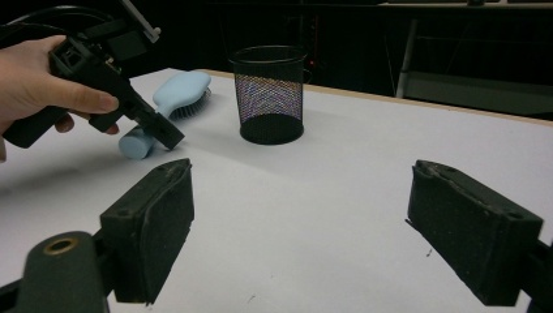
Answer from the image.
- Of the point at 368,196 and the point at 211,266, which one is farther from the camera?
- the point at 368,196
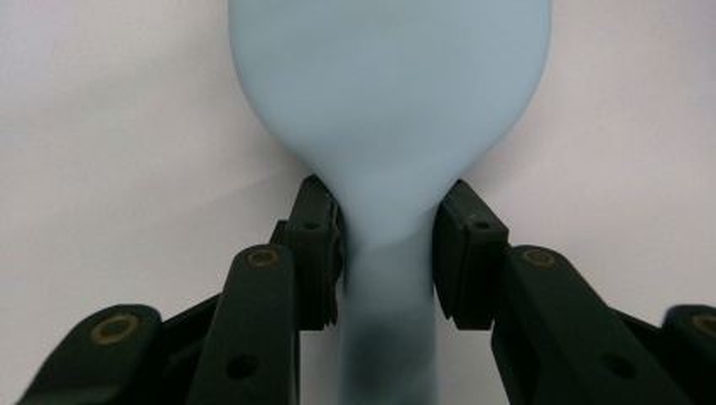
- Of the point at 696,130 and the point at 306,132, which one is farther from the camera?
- the point at 696,130
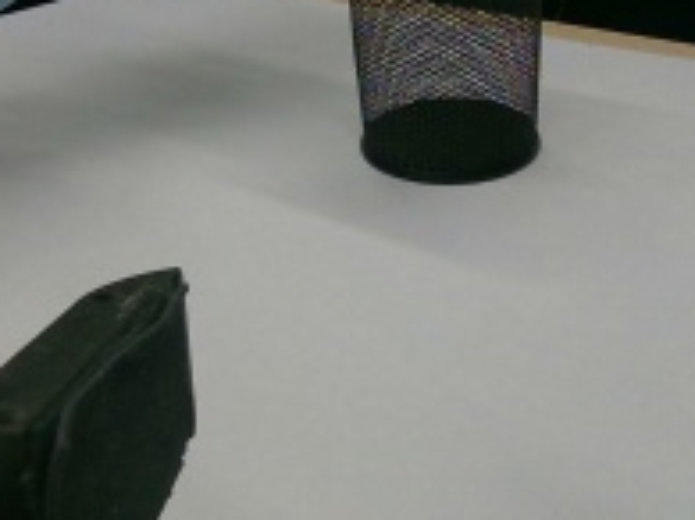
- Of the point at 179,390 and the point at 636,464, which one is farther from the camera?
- the point at 636,464
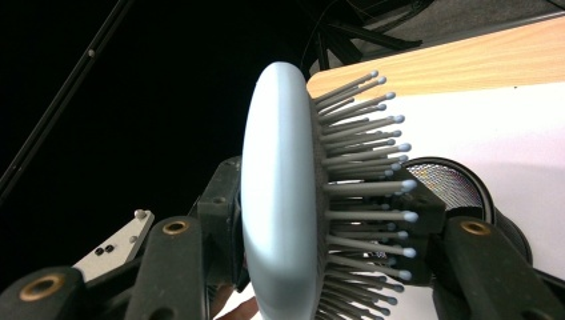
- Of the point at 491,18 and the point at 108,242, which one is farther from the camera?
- the point at 491,18
